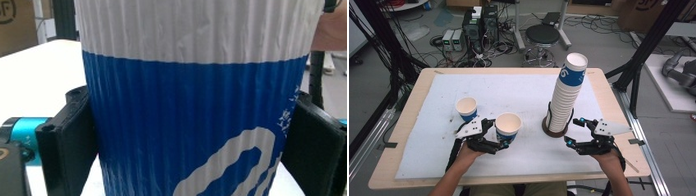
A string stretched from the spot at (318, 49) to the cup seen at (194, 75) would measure 34.7 cm.
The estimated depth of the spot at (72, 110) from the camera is 7.8 cm.
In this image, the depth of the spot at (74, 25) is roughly 133.6 cm.
